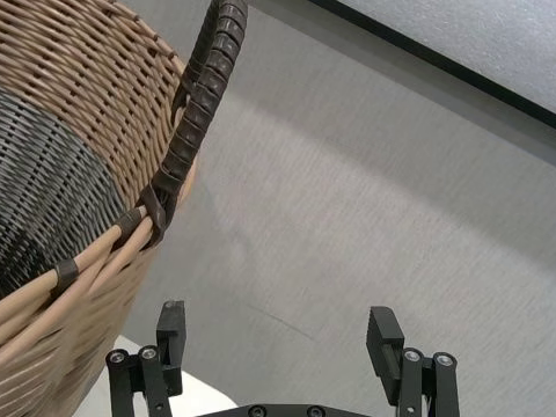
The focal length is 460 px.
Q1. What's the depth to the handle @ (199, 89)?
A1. 20.0cm

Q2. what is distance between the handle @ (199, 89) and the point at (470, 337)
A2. 48.7cm

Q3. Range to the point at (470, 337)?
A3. 55.6cm

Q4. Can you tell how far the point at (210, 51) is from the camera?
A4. 20.1cm

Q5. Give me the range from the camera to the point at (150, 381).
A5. 13.3cm

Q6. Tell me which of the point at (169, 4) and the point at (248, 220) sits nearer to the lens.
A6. the point at (169, 4)

